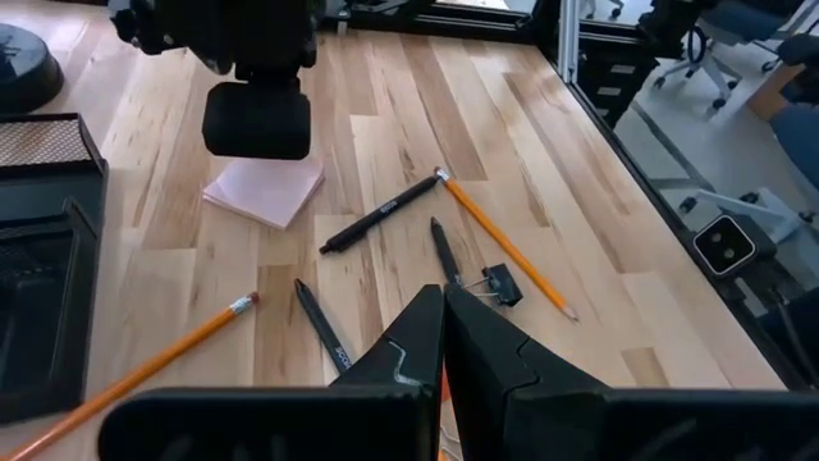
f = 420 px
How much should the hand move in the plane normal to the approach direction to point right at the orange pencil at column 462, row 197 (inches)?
1.4 inches right, then 1.8 inches down.
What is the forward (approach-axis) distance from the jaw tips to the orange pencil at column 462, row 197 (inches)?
11.2 inches.
